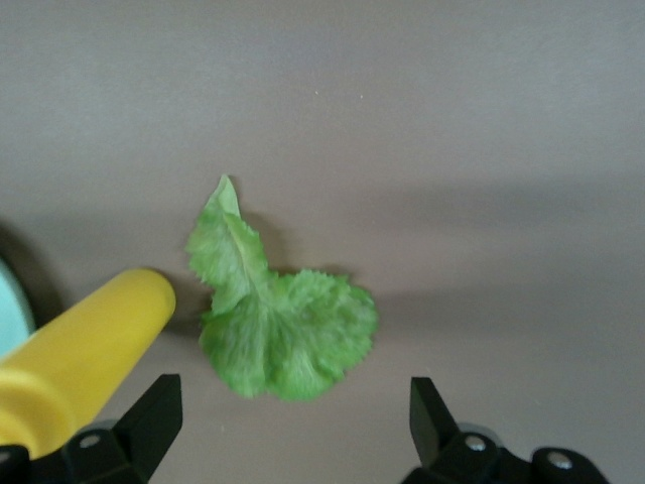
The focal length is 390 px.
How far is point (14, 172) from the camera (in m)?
0.258
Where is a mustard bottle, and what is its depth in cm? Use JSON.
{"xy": [81, 353], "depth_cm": 17.2}
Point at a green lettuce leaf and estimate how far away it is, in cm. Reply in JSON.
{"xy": [282, 328], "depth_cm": 27.3}
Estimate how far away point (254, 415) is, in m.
0.307
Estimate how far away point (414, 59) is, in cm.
23.9
